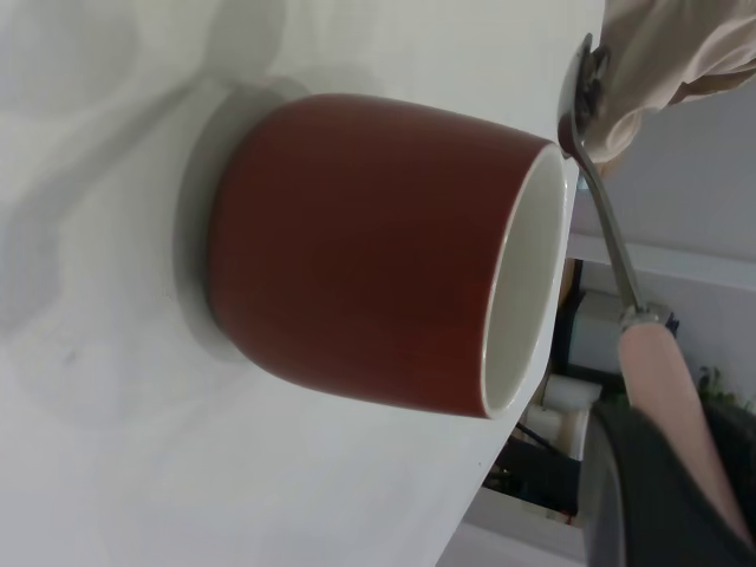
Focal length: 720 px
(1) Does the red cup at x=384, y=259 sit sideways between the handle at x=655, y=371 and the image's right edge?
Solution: no
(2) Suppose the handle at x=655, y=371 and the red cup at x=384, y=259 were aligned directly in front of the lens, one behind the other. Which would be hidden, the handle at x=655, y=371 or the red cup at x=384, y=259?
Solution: the red cup
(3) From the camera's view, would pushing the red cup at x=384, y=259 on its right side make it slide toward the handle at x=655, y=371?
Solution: no
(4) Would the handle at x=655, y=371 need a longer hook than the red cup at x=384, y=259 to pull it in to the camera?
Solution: no
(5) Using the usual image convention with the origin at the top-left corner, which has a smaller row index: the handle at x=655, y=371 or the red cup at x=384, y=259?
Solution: the red cup
